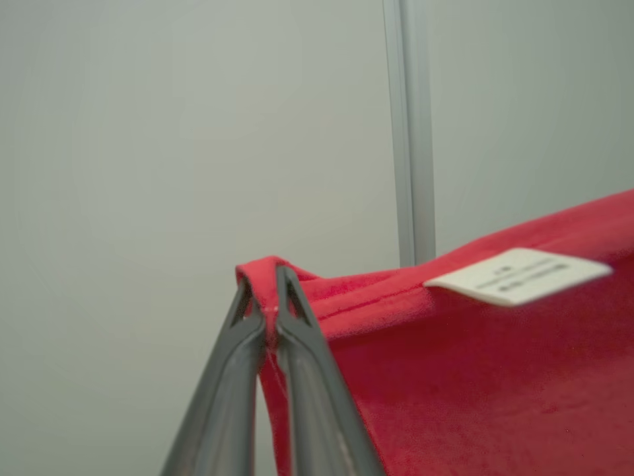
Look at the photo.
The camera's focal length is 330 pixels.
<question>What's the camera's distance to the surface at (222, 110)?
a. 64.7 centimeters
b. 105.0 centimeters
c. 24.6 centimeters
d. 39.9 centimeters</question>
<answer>d. 39.9 centimeters</answer>
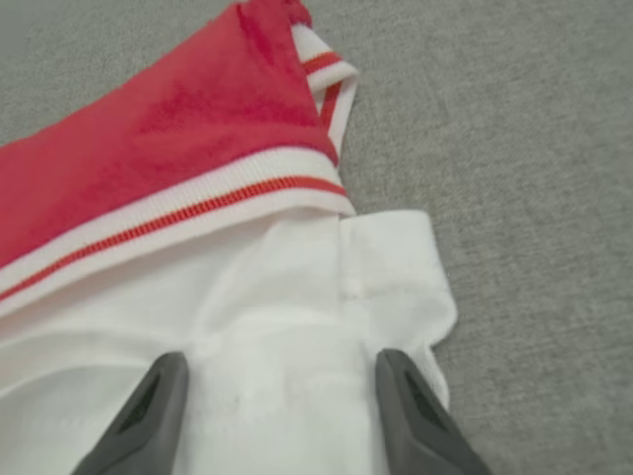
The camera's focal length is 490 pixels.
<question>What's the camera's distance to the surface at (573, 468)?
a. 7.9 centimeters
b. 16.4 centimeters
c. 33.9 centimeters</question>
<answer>a. 7.9 centimeters</answer>
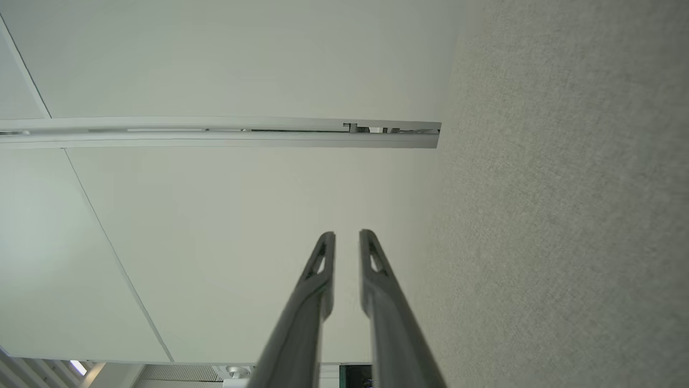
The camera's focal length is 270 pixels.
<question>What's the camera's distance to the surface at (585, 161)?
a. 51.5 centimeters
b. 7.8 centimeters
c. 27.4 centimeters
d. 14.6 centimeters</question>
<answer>d. 14.6 centimeters</answer>
